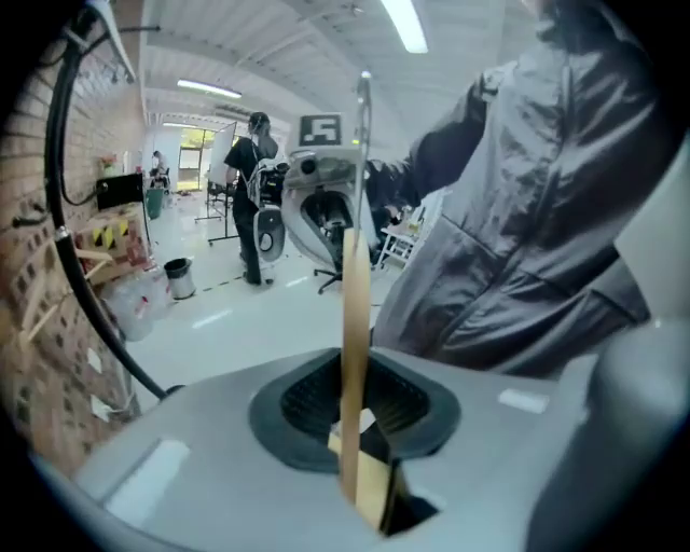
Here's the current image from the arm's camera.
Prompt: Compared with the point at (x=247, y=304), is the point at (x=316, y=231) farther from the camera? Return a boolean.
Response: False

Prompt: Measure the straight-line distance from the point at (x=230, y=289) to the point at (x=413, y=377).
Response: Measured in 3D, the distance from the point at (x=230, y=289) to the point at (x=413, y=377) is 1.81 metres.

Prompt: Check which of the point at (x=319, y=204) and the point at (x=230, y=289) is farther from the camera.
Response: Of the point at (x=319, y=204) and the point at (x=230, y=289), the more distant from the viewpoint is the point at (x=230, y=289).

Prompt: In terms of distance to the camera, which is greater: the point at (x=292, y=279) or the point at (x=413, y=377)?
Response: For the point at (x=292, y=279) versus the point at (x=413, y=377), the deeper object is the point at (x=292, y=279).

Prompt: Is the point at (x=202, y=252) less than 0.88 metres out from the lens? Return a boolean.
Response: False

